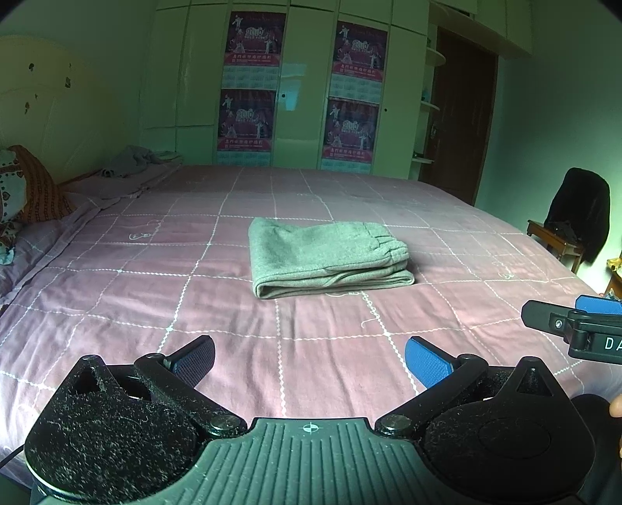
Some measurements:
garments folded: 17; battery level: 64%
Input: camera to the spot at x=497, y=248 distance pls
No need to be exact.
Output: 75 centimeters.
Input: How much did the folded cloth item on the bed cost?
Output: I can't tell its price from the photo.
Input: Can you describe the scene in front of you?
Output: I'm facing a bed covered with a pink sheet patterned with white lines, and a folded grey-green cloth item lies on it. Behind the bed are pale green cabinets with posters on them, and a dark brown door is to the right. My gripper's black and blue jaws are at the bottom of the view, and part of another similar device shows at the right edge.
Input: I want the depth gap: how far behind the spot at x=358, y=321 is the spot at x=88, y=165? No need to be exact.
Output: 59 centimeters.
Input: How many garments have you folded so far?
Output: 17 garments.
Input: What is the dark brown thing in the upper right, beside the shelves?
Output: A door.
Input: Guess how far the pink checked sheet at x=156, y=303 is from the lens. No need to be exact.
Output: 40 centimeters.
